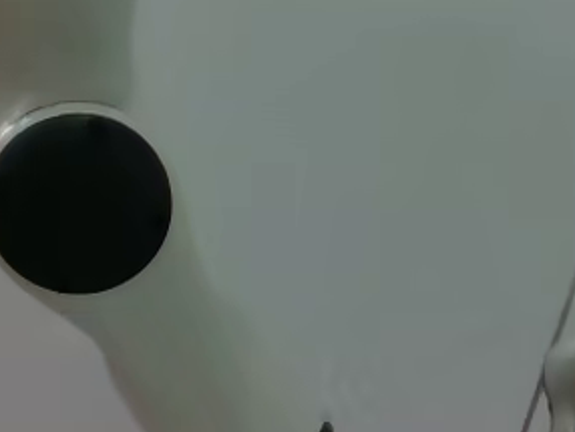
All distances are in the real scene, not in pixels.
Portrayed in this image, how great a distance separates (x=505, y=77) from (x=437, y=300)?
0.14m

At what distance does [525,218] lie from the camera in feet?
2.31

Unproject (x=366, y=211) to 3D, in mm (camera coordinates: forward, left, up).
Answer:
(707, -46, 2)

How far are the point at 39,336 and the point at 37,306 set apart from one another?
0.056ft

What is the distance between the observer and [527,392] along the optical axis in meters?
0.70

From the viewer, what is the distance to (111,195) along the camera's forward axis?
0.39 metres

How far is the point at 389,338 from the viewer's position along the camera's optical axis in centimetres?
70.4

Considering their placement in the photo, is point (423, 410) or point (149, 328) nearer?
point (149, 328)

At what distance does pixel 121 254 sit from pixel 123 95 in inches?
2.12

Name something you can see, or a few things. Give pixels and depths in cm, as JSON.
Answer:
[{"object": "black round cap", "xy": [77, 201], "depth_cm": 38.9}]

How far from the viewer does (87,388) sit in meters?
0.71

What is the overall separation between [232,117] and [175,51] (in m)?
0.05

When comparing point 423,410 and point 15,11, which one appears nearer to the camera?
point 15,11

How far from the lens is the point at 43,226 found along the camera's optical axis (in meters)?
0.39

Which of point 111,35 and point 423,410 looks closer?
point 111,35

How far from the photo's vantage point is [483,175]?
0.71 meters

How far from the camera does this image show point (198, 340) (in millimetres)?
419

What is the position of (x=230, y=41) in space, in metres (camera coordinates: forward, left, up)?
(0.713, 0.034, 0.103)
